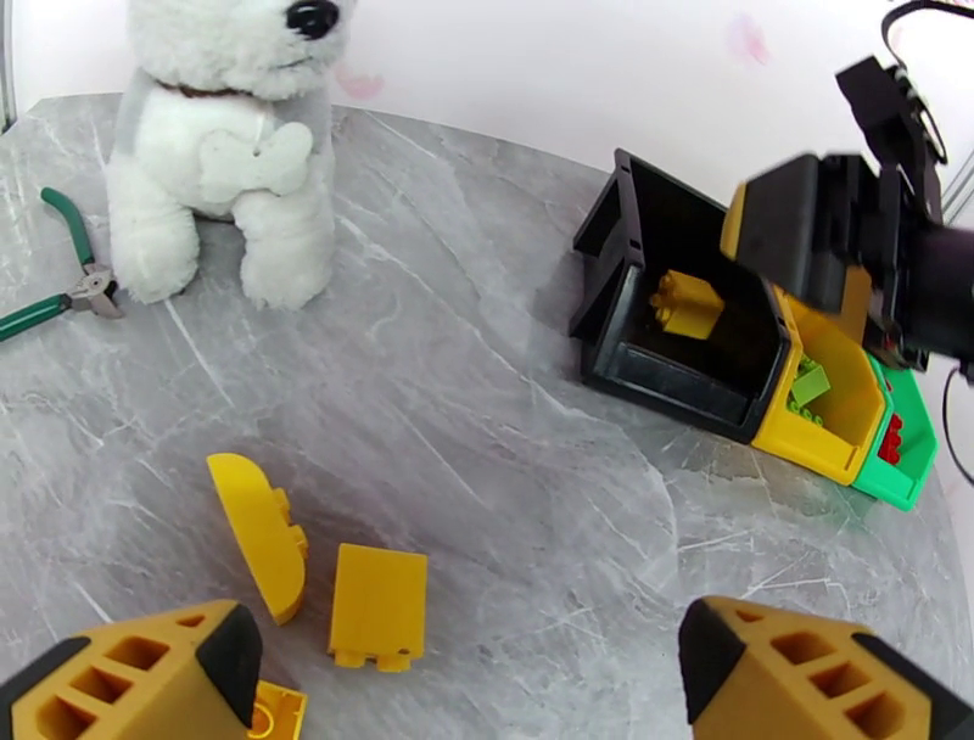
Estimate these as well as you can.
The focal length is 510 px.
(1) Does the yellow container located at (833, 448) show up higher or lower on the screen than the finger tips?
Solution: In the picture, the yellow container located at (833, 448) appears higher than the finger tips.
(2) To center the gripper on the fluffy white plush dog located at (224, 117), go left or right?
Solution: Left, that's it.
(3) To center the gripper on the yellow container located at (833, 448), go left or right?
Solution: Right, that's it.
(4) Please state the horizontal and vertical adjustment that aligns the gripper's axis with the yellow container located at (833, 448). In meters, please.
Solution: The sideways and vertical offset from the gripper's axis to the yellow container located at (833, 448) is 0.250 m right and 0.087 m down.
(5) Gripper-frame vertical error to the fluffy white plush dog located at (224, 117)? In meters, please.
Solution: For the arm to point straight at the fluffy white plush dog located at (224, 117), its up/down shift in the end effector's frame is 0.103 m up.
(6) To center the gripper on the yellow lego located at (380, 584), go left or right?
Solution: Left, that's it.
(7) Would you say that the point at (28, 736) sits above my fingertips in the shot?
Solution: No.
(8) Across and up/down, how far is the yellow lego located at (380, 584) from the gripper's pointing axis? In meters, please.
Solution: To center the yellow lego located at (380, 584) on the tool axis, the gripper moves 0.034 m left and 0.054 m down.
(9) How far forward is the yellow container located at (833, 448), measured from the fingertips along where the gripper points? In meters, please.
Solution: Approximately 0.171 m.
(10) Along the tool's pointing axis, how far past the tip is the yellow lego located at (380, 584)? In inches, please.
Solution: The yellow lego located at (380, 584) is 2.2 in ahead.
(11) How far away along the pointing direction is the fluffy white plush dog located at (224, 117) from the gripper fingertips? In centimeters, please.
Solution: 14.7 cm more.
